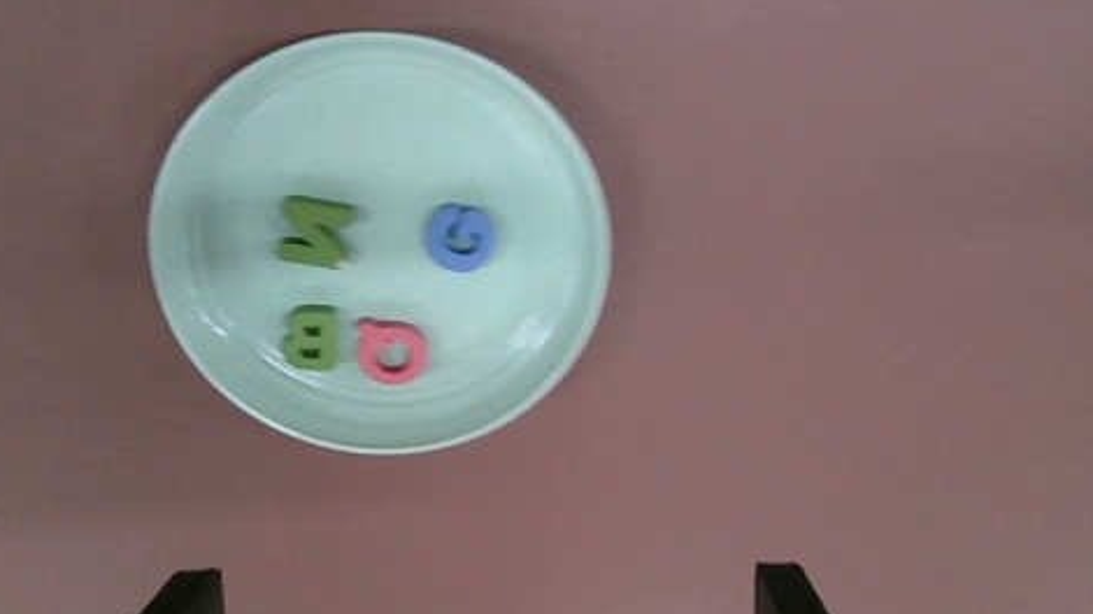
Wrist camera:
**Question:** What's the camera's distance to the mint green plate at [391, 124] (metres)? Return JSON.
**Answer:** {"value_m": 0.392}

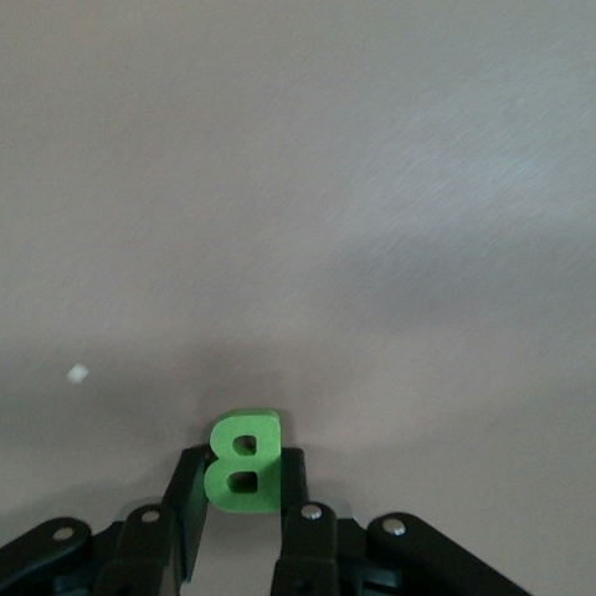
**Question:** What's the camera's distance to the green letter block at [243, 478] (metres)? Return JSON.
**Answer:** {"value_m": 0.154}

